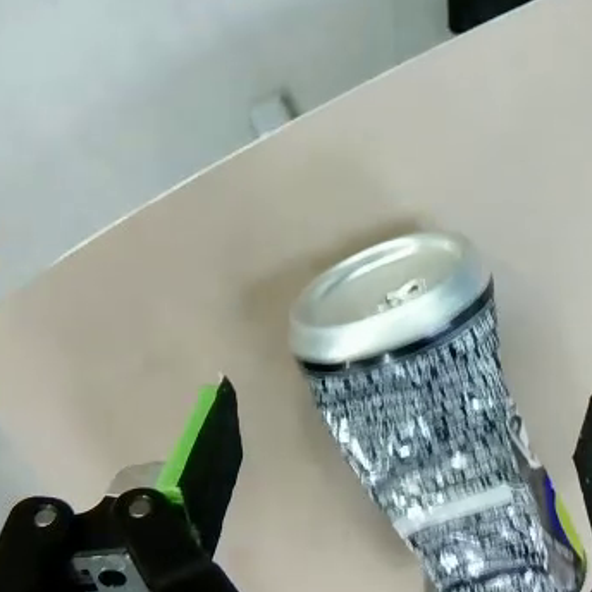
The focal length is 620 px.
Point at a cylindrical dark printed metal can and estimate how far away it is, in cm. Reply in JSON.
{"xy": [394, 326], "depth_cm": 12.9}
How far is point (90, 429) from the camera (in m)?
0.174
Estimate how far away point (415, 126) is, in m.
0.166
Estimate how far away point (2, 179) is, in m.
0.981
